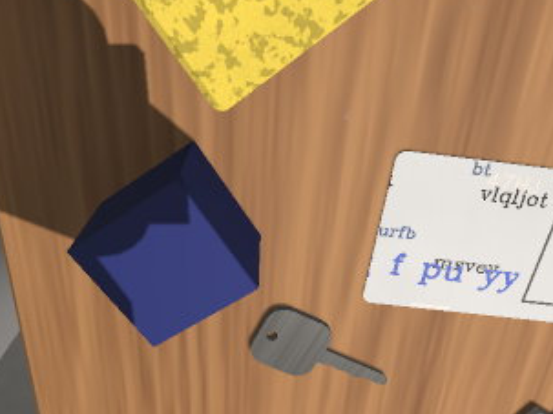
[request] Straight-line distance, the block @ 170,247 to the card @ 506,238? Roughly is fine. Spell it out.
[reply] eleven centimetres
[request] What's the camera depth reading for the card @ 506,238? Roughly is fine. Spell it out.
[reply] nineteen centimetres
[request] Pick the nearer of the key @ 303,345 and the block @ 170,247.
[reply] the block
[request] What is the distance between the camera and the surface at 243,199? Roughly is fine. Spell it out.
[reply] nineteen centimetres
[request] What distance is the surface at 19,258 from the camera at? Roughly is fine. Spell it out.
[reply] nineteen centimetres
